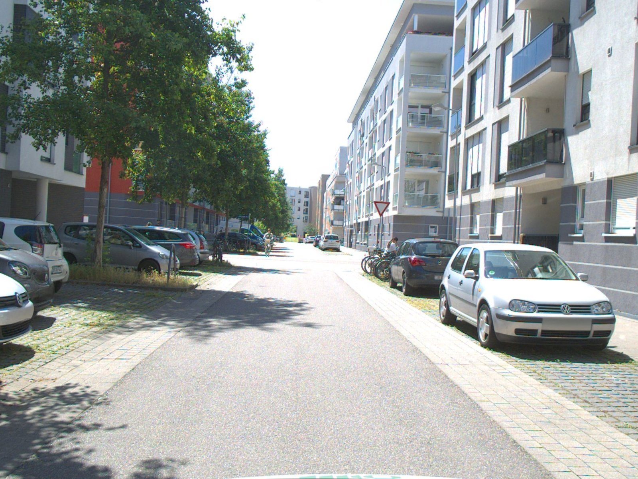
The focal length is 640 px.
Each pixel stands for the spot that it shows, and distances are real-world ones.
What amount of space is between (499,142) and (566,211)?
283 inches

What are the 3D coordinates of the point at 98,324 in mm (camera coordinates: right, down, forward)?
(-3433, 1263, 9996)

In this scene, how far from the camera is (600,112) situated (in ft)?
53.5

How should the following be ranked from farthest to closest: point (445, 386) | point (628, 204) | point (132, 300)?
point (628, 204)
point (132, 300)
point (445, 386)

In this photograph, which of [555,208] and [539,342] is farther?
[555,208]

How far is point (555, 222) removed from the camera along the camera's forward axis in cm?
2155

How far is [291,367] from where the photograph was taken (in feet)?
24.4

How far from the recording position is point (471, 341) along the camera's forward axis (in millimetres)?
9516

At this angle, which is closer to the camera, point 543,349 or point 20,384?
point 20,384

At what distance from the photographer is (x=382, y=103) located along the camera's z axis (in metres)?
59.1

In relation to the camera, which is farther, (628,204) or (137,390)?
(628,204)

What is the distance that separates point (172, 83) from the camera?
56.2 feet

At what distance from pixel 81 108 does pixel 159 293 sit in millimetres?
4897

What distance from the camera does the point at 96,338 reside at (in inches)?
350

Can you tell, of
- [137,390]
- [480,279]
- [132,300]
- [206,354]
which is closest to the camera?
[137,390]

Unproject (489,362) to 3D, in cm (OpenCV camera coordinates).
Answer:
(209, 144, 791)

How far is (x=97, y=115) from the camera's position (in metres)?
16.0

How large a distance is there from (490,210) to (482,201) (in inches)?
45.6

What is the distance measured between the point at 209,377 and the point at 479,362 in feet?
11.0

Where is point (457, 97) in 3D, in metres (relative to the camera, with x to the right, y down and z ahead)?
(6.89, -6.75, 32.10)

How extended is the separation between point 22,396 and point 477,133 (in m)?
24.8

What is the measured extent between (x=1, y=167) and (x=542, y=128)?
18.7m

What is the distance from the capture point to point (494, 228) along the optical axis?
980 inches
